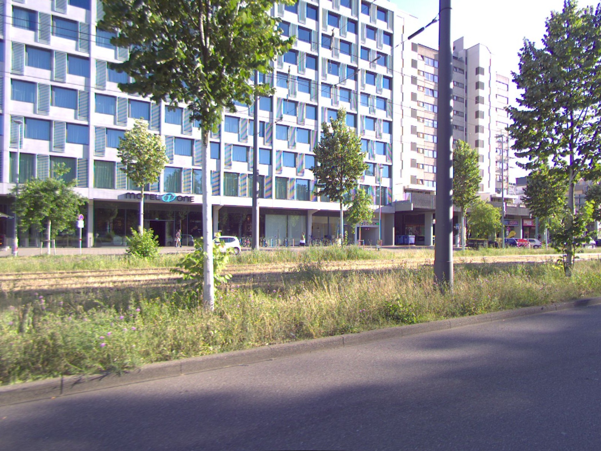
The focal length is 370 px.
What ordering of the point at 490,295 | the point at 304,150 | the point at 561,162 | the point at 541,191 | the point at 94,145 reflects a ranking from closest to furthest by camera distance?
the point at 490,295, the point at 561,162, the point at 541,191, the point at 94,145, the point at 304,150

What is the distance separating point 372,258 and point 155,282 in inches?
425

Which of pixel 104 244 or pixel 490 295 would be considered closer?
pixel 490 295

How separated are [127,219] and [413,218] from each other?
59.0 m

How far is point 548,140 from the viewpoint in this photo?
10686 mm

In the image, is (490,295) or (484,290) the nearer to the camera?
(490,295)

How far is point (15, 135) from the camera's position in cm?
2452

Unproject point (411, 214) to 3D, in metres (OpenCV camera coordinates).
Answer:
(17.71, -1.69, 58.60)

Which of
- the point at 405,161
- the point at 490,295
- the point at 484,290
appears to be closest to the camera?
the point at 490,295

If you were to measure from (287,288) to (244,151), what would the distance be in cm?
3386

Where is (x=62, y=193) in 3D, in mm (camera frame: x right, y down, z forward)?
(-15565, -2025, 24630)

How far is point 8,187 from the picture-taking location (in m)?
29.7

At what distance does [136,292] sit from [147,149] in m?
9.59

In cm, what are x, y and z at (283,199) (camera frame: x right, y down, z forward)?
(-189, -283, 4120)

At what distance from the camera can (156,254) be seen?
15327 mm

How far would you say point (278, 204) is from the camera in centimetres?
4199

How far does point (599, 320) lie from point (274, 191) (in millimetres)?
36133

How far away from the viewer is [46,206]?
25.4 metres

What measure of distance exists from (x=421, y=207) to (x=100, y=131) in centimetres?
4143

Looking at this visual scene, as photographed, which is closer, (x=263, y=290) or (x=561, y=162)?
(x=263, y=290)

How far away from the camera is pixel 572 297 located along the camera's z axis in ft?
24.7

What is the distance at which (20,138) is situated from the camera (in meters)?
30.2

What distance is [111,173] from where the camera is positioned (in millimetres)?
33488
